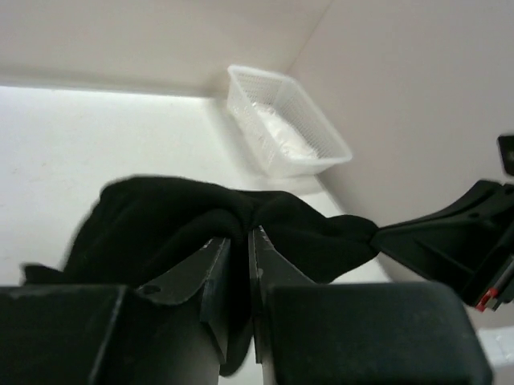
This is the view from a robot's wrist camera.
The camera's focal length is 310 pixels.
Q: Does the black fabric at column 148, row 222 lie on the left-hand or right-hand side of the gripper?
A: left
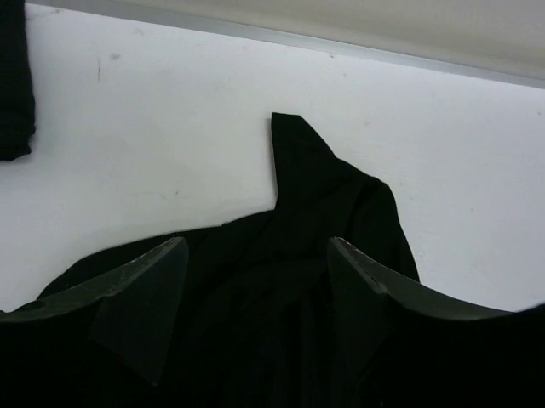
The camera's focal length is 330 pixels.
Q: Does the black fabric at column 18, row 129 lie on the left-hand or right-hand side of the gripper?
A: left
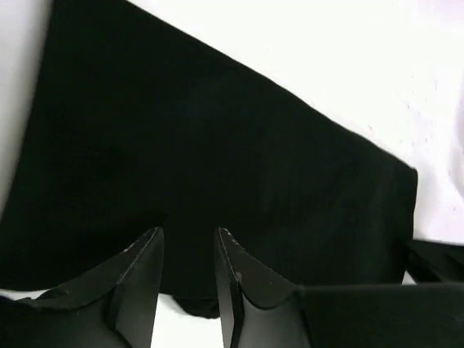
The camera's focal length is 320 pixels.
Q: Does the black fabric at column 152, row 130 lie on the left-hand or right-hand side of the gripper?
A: left
